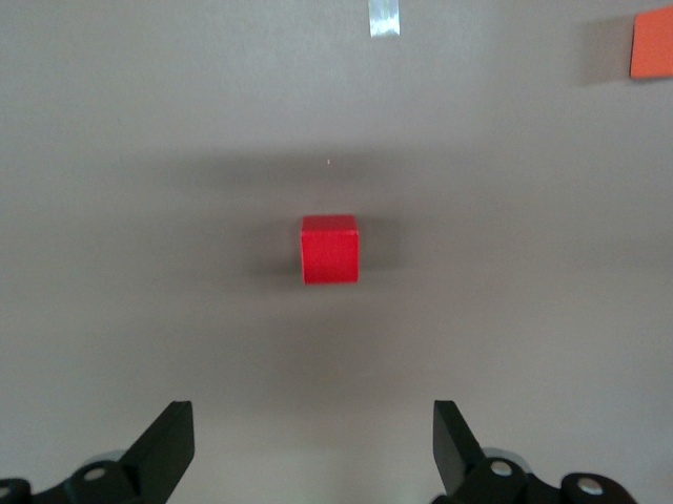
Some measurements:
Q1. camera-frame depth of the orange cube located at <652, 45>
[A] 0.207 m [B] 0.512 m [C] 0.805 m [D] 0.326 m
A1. D

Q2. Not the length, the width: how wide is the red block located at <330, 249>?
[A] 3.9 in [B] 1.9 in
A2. B

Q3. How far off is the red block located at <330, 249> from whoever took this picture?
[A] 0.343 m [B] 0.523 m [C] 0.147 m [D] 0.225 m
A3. A

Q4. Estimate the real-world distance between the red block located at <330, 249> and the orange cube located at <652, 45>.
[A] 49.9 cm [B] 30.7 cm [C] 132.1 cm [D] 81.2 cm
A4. B

